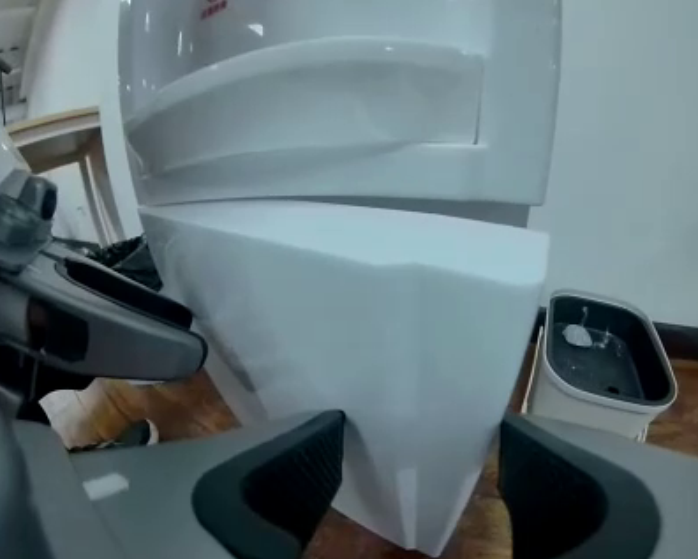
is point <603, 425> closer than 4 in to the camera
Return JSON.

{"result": false}

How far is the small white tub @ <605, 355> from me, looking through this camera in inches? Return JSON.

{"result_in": 10.2}

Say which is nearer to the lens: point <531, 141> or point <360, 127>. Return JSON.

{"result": "point <531, 141>"}

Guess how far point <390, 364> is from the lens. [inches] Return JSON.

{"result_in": 2.9}

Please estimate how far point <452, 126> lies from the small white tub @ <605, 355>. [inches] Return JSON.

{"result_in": 16.1}

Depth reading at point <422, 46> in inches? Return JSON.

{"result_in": 2.8}

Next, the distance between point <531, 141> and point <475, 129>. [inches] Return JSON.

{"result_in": 0.8}

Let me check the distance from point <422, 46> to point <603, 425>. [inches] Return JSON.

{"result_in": 14.1}

